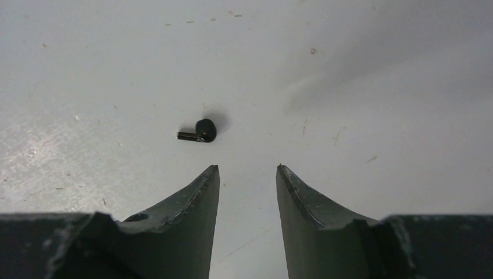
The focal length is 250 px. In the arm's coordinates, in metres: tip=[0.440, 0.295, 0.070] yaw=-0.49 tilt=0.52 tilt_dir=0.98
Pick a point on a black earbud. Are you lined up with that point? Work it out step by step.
Black earbud: pixel (206, 132)
Where the gripper would land: (244, 138)
Error right in the picture ≈ -0.030 m
Error up in the picture ≈ 0.009 m
Picture right, in the arm's axes = (cos(yaw), sin(yaw)) = (cos(-0.49), sin(-0.49)) = (0.882, -0.471)
Picture up, in the arm's axes = (-sin(yaw), cos(yaw)) = (0.471, 0.882)
Move = error right × picture right + error up × picture up = -0.030 × (0.882, -0.471) + 0.009 × (0.471, 0.882) = (-0.022, 0.022) m
New position = tip + move = (0.440, 0.295) + (-0.022, 0.022) = (0.418, 0.317) m
Length of the move = √((-0.022)² + 0.022²) = 0.031 m
Lined up (within 0.02 m)? 0.031 ≥ 0.02, so no
